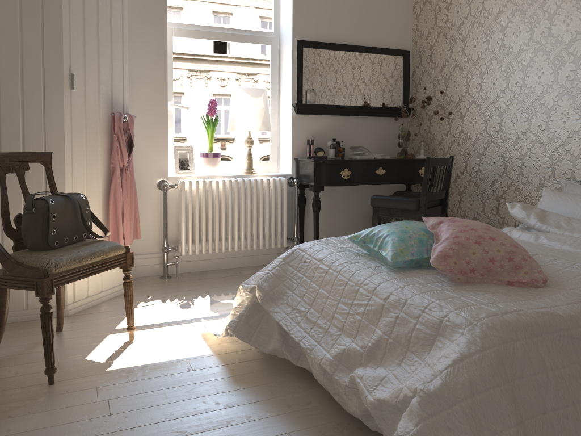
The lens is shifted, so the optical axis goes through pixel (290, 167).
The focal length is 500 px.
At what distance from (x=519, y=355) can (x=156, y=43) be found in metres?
3.01

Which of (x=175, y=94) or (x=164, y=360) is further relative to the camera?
(x=175, y=94)

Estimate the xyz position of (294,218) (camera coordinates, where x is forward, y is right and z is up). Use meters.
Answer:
(3.83, 0.03, -0.39)

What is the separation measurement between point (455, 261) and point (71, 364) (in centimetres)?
164

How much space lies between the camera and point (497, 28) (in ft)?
11.3

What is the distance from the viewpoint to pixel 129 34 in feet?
11.1

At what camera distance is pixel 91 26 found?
2831mm

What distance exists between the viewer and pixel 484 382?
3.66ft

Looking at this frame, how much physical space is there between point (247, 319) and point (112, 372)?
584 millimetres

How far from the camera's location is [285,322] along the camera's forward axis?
1.92m

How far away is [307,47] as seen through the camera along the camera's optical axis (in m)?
3.90

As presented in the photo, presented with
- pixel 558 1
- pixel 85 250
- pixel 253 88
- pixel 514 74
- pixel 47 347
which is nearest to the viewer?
pixel 47 347

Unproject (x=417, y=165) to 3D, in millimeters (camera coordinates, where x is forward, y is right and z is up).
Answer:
(3868, 980, 16)

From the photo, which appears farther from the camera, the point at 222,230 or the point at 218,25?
the point at 218,25

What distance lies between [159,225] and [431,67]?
8.10 feet

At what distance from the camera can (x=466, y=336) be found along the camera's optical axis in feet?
3.99

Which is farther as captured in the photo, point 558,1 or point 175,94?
point 175,94

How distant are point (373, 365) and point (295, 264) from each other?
74 centimetres

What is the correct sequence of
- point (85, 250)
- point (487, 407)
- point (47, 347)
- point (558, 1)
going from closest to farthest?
point (487, 407), point (47, 347), point (85, 250), point (558, 1)

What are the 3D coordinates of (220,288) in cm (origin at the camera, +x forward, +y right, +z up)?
(324, -45, -78)

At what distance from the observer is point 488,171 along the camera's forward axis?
354 cm

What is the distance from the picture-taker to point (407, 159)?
3.85 metres

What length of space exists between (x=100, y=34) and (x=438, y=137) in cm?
260
